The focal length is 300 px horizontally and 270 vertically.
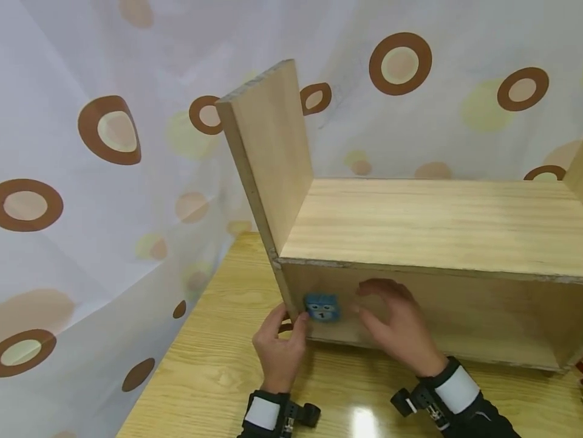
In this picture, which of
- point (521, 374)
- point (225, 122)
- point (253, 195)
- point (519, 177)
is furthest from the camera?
point (519, 177)

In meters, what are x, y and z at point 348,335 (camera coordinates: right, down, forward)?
(0.091, 0.208, 0.479)

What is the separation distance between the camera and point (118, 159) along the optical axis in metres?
0.454

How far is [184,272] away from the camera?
696 mm

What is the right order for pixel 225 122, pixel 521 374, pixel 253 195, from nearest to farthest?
pixel 225 122
pixel 253 195
pixel 521 374

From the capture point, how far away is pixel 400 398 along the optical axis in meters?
0.364

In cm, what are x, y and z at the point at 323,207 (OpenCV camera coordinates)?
(4.5, -1.7, 42.6)

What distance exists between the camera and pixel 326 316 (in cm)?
49.2

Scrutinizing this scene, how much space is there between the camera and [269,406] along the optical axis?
16.01 inches

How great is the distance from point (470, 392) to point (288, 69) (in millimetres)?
461

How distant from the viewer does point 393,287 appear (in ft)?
1.297

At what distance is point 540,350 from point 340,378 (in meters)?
0.304

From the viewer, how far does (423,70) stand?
0.479 metres

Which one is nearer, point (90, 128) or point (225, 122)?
point (225, 122)

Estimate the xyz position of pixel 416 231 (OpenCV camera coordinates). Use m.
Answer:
(0.152, 0.017, 0.355)

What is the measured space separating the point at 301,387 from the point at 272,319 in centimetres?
15.0

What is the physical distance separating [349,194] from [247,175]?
7.87 inches

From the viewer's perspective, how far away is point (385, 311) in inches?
14.69

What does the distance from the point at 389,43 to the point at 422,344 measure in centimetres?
49.0

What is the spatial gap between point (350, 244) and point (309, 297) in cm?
16.7

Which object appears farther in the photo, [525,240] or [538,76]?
[538,76]

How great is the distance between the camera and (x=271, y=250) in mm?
365
